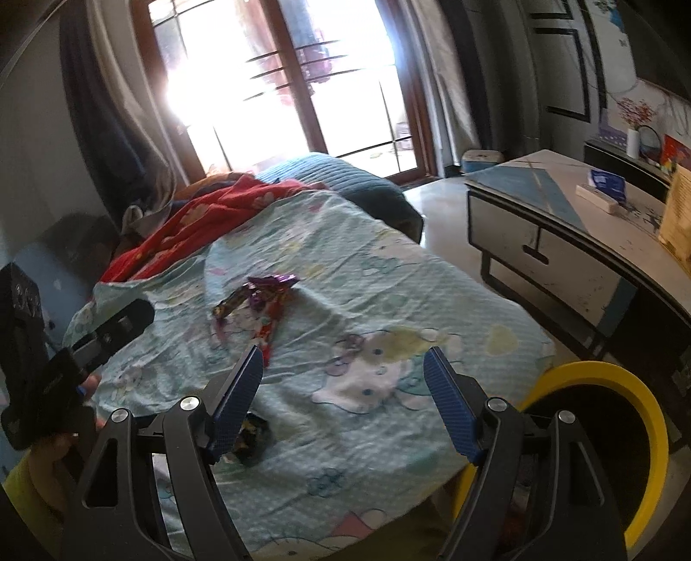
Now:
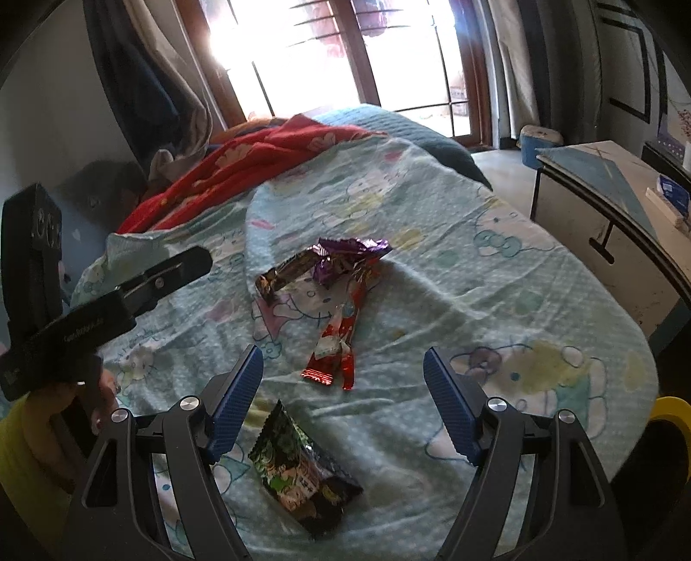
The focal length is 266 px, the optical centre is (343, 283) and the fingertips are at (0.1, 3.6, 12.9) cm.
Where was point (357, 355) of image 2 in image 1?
[274, 349]
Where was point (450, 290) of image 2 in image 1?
[336, 302]
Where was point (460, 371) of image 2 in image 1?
[337, 352]
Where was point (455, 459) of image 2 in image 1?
[328, 403]
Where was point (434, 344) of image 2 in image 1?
[323, 337]
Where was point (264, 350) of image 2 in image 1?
[218, 354]
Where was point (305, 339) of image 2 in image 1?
[242, 343]
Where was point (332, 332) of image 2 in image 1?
[256, 335]
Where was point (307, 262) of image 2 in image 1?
[244, 294]
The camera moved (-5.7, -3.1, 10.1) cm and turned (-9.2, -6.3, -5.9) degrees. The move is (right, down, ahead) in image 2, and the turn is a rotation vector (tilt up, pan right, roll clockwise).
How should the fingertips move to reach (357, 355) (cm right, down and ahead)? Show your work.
Match in image 1: (274, 349)
Lens distortion: small
Without the rotation = (274, 349) rotated by (9.2, 6.3, 5.9) degrees = (302, 299)
Parallax in y = 299 - 355 = -56 px
Pixels from centre = 299 - 283 = 16 px
Depth = (focal length * move down - pixels from centre * move ahead) / parallax = (266 * (-3.1) - 16 * 10.1) / (-56) = (-824.6 - 161.6) / (-56) = -986.2 / (-56) = 17.6 cm
Right of the camera = (x - centre x) * depth / focal length = (357 - 343) * 17.6 / 266 = 0.9 cm
Down from the camera = (y - centre y) * depth / focal length = (355 - 283) * 17.6 / 266 = 4.8 cm
From the fingertips = (right, down, depth) - fingertips = (0.9, 4.8, 17.6) - (0.1, 3.6, 12.9) = (0.8, 1.2, 4.7) cm
Would the fingertips close on that exact spot? no
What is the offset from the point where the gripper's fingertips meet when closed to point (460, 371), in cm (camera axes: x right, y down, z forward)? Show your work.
Match in image 1: (337, 352)
Lens distortion: too large to triangulate
Estimated depth: about 15.2 cm
Right of the camera: about 7.5 cm
Down from the camera: about 5.7 cm
From the fingertips = (right, down, depth) - fingertips = (7.5, 5.7, 15.2) - (0.1, 3.6, 12.9) = (7.4, 2.1, 2.3) cm
Would the fingertips close on that exact spot? no
